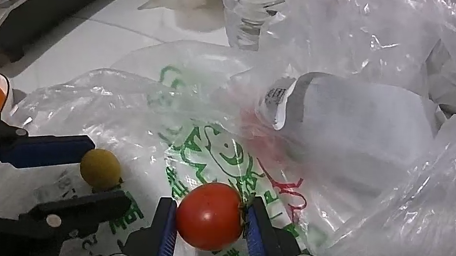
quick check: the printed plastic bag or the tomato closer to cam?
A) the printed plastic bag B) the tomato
B) the tomato
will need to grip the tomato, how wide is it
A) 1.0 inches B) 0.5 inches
A) 1.0 inches
